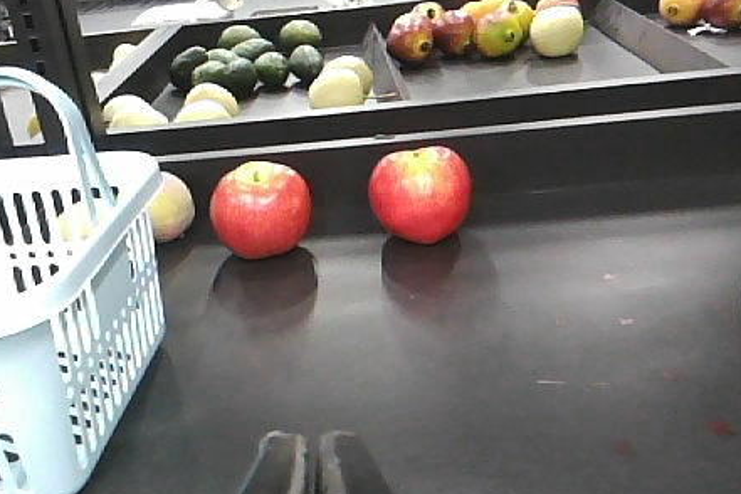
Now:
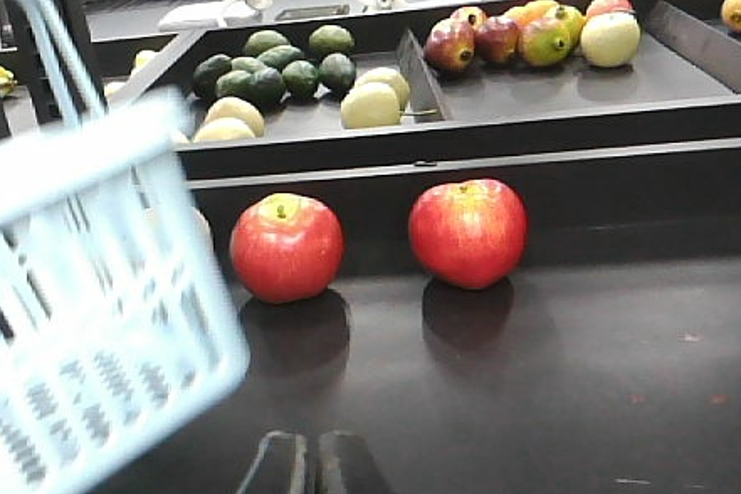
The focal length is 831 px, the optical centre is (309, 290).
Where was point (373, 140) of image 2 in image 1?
[338, 117]
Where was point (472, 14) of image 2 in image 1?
[432, 9]
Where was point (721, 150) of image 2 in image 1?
[642, 120]
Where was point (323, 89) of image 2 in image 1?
[293, 79]
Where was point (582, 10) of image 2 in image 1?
[532, 5]
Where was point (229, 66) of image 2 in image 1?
[204, 57]
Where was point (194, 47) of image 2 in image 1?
[170, 41]
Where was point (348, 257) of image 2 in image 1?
[316, 217]
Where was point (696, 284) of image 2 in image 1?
[617, 234]
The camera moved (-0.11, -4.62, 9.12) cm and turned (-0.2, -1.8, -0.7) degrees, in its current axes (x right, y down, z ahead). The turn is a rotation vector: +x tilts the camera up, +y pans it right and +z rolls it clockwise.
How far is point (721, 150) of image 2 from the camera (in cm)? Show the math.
Same point in image 1: (642, 120)
Lens distortion: small
Corrected for the turn = (642, 120) rotated by (0.2, 1.8, 0.7) degrees = (675, 119)
Parallax in x = 675 - 721 = -46 px
Pixels from centre = 675 - 309 = 366 px
Depth = (focal length * move right - pixels from centre * move ahead) / parallax = (831 * (-0.11) - 366 * 9.12) / (-46) = (-91.41 - 3337.92) / (-46) = -3429.33 / (-46) = 74.6 cm
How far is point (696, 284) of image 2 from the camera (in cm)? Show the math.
Same point in image 1: (617, 234)
Lens distortion: small
Corrected for the turn = (617, 234) rotated by (0.2, 1.8, 0.7) degrees = (648, 234)
Parallax in y = 234 - 284 = -50 px
Pixels from centre = 234 - 290 = -56 px
Depth = (focal length * move down - pixels from centre * move ahead) / parallax = (831 * (-4.62) - (-56) * 9.12) / (-50) = (-3839.22 - (-510.72)) / (-50) = -3328.5 / (-50) = 66.6 cm
